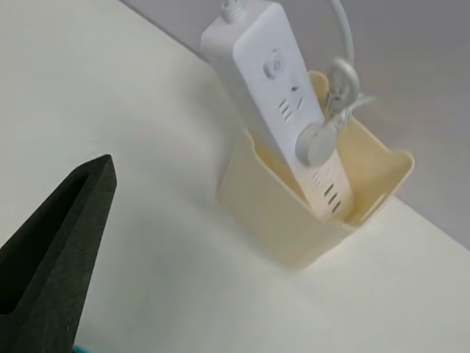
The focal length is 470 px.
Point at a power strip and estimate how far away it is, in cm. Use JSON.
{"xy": [249, 47], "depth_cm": 28.9}
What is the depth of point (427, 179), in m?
0.479
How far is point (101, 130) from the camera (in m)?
0.470
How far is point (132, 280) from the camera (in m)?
0.413
